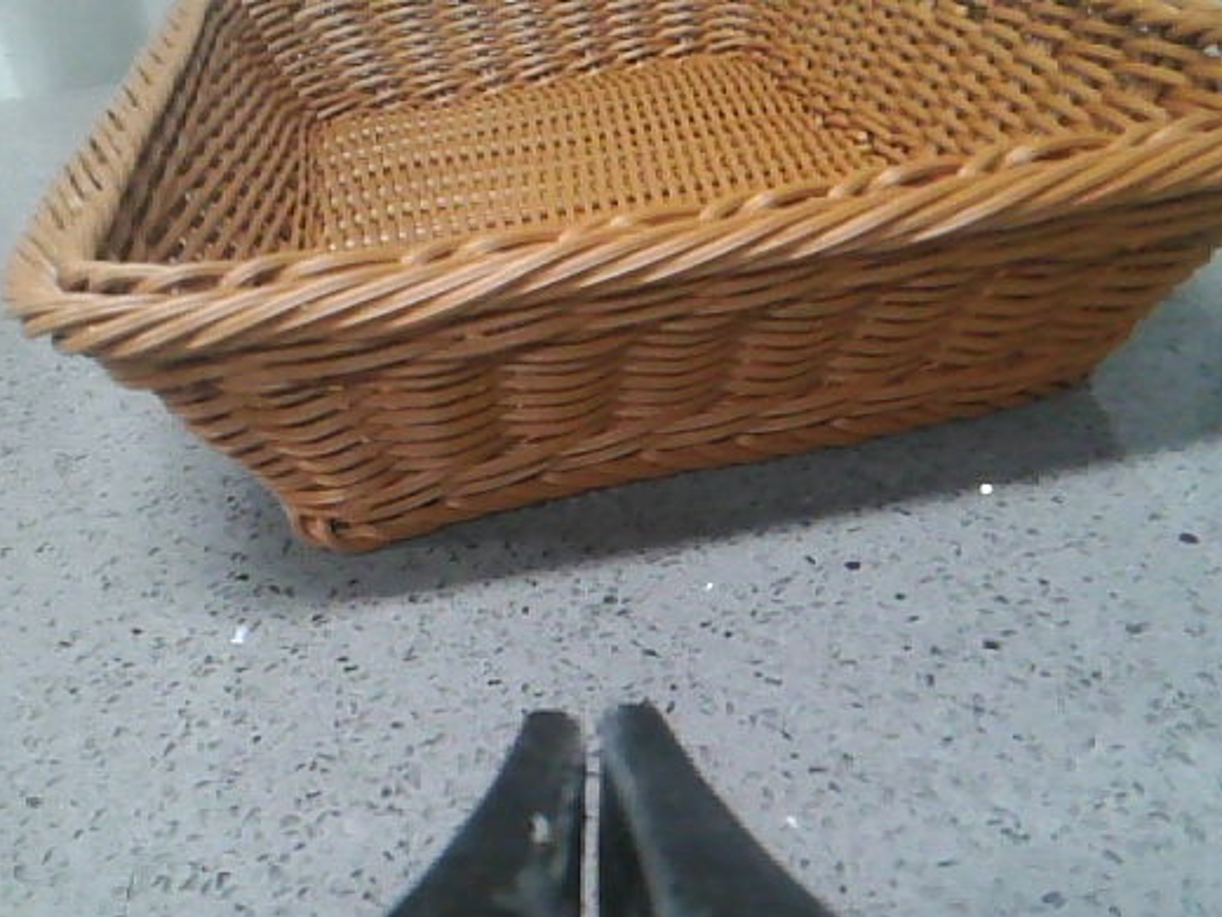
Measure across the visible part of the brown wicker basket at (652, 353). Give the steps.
Physical span ≈ 20.8 cm
Opposite edges: (8, 275), (1192, 275)
Span in the image = 1192 - 8 = 1184 px
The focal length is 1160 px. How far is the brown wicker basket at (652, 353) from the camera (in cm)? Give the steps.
Depth = focal length × physical span / span in the image = 1160 × 20.8 / 1184 = 20.4 cm
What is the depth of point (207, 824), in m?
0.179
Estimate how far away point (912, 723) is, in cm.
18.1
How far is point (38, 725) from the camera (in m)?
0.201
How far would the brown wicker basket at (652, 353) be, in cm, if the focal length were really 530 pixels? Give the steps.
Depth = focal length × physical span / span in the image = 530 × 20.8 / 1184 = 9.3 cm
